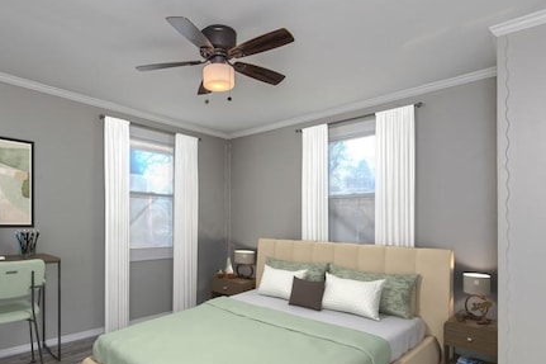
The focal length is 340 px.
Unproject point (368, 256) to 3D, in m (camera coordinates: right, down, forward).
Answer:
(0.98, 0.80, 3.65)

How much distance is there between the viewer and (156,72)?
3163 mm

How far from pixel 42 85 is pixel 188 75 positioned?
157 cm

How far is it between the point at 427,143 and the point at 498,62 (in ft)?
3.56

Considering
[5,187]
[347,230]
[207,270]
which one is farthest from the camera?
[207,270]

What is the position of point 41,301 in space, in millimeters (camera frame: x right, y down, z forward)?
(-2375, 1214, 3102)

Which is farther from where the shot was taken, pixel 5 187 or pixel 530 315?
pixel 5 187

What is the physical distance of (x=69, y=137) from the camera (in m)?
3.57

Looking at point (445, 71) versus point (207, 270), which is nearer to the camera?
point (445, 71)

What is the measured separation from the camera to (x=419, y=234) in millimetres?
3681

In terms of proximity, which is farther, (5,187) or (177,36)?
(5,187)

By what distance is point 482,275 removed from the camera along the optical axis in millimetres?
2952

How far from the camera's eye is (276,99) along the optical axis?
401cm

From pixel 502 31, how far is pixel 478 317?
7.43 ft

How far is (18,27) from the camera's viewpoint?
7.81ft

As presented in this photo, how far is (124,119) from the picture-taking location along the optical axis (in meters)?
4.06

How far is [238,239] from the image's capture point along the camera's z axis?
520 cm

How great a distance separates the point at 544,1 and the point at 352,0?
121 cm

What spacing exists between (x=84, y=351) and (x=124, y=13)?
3137 millimetres

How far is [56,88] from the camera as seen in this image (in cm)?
345

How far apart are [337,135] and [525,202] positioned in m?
2.18

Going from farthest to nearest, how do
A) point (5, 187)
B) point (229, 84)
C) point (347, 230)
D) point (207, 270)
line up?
point (207, 270) → point (347, 230) → point (5, 187) → point (229, 84)

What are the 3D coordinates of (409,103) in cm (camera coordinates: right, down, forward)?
(141, -80, 389)
